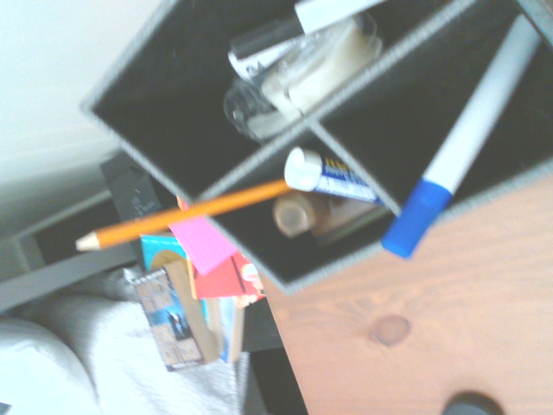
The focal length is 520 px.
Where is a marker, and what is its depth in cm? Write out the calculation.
Pixel: (471, 143)
Edge pixels: (451, 130), (480, 148)
Size in the image = √((480 - 451)² + (148 - 130)²) = 34 px
Real size ≈ 1.3 cm
Distance = focal length · real size / size in the image = 520 · 1.3 / 34 = 19.9 cm
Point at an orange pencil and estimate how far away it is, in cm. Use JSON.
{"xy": [186, 213], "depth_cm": 23.9}
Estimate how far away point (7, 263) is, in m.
2.121
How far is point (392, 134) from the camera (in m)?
0.252
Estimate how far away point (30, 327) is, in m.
1.033
